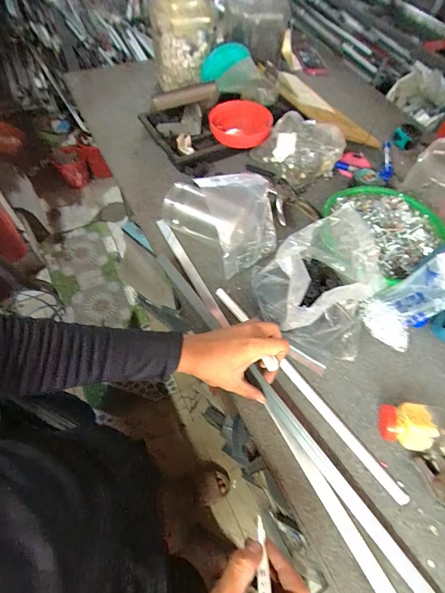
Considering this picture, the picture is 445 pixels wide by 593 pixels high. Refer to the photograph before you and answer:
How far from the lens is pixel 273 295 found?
0.483 meters

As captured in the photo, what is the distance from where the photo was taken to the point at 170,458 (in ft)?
4.724

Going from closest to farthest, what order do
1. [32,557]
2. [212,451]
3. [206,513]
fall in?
[32,557]
[206,513]
[212,451]

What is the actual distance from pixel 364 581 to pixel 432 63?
9.059 ft

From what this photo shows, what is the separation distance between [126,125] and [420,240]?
2.486 feet

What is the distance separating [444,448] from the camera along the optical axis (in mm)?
437

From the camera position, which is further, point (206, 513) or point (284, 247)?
point (206, 513)

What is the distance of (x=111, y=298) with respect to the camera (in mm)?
1933

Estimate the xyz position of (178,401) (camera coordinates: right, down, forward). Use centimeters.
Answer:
(-22.1, 52.9, 156.4)

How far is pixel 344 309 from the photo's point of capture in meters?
0.448

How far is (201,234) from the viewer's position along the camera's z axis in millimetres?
619

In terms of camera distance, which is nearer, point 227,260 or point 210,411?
point 227,260

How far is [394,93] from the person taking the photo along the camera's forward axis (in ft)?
6.534

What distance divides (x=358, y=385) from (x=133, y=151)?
733mm

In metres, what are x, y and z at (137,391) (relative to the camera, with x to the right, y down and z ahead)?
(-0.432, 0.482, 1.574)

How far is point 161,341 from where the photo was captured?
0.430 m

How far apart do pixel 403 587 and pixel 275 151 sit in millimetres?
757

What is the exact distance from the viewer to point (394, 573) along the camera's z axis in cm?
37.7

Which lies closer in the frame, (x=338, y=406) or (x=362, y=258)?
(x=362, y=258)

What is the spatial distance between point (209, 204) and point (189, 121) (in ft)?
1.128

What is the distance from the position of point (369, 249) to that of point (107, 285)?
1815mm

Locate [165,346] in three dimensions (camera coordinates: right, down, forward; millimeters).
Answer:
(-79, 69, 426)

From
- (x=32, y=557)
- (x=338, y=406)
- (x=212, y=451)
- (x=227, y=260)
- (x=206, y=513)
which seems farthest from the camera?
(x=212, y=451)
